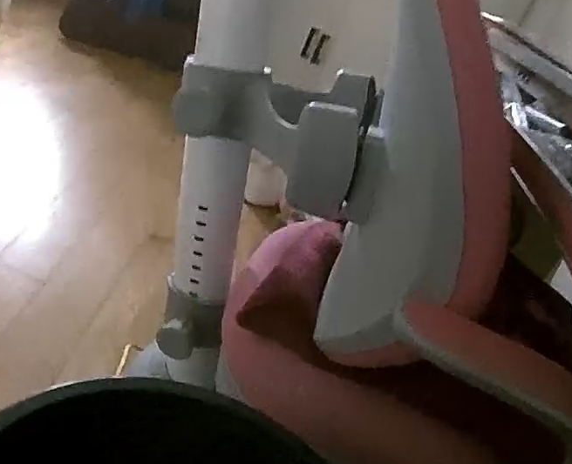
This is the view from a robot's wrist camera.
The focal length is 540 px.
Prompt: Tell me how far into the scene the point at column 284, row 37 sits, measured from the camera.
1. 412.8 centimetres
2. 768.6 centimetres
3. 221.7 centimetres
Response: 3. 221.7 centimetres

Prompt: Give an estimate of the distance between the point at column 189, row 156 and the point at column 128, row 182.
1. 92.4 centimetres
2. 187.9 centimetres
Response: 1. 92.4 centimetres

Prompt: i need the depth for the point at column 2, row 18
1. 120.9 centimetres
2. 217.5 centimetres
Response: 2. 217.5 centimetres

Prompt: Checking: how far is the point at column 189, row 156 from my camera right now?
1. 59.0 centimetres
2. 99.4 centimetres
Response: 1. 59.0 centimetres

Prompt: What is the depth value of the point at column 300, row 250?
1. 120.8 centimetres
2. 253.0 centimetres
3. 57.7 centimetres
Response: 3. 57.7 centimetres

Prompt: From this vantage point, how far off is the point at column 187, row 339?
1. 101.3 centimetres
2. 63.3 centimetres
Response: 2. 63.3 centimetres

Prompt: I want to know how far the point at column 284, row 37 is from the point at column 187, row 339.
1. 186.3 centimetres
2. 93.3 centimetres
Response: 1. 186.3 centimetres

